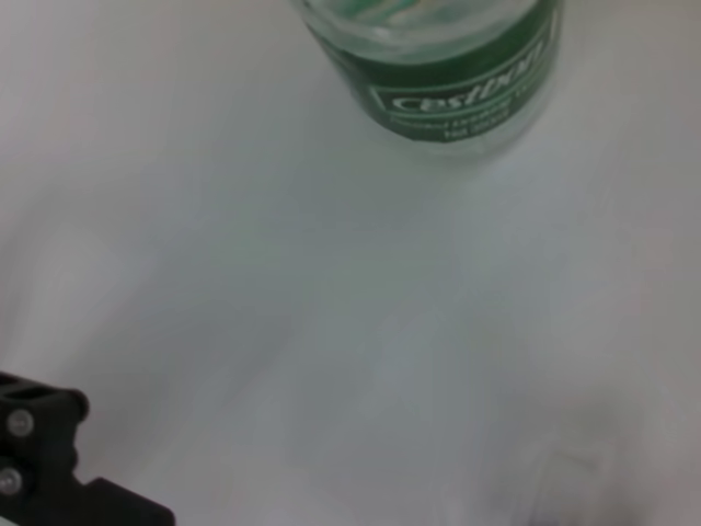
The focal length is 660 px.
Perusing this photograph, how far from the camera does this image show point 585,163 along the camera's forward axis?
19.6 centimetres

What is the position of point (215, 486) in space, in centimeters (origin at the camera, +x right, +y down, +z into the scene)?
(-4.5, 7.0, 21.0)

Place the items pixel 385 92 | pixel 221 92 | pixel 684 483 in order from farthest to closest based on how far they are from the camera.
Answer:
pixel 221 92 > pixel 684 483 > pixel 385 92

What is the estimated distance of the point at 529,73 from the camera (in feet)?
0.51

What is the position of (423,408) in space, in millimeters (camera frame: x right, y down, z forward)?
(20, 43, 198)

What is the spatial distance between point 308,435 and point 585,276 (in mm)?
96

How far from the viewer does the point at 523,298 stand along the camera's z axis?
195 millimetres

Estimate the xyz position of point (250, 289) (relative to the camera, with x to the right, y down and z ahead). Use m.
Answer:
(-0.035, 0.008, 0.215)

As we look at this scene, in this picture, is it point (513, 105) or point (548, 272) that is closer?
point (513, 105)

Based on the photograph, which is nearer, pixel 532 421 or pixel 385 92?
pixel 385 92

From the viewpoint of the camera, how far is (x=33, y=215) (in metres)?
0.24

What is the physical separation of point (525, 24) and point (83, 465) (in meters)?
0.19

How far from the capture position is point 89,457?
22.1 cm

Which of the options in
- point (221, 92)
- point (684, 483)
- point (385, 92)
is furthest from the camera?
point (221, 92)

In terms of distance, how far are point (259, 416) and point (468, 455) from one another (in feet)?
0.21

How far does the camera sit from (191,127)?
0.23 meters

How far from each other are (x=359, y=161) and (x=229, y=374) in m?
0.08

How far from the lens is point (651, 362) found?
18.6cm

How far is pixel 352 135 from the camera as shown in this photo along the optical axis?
0.699 ft

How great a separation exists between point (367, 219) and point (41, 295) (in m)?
0.12

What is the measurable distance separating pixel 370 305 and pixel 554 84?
0.283 feet

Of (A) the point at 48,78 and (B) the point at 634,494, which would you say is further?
(A) the point at 48,78

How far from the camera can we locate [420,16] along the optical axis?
116mm
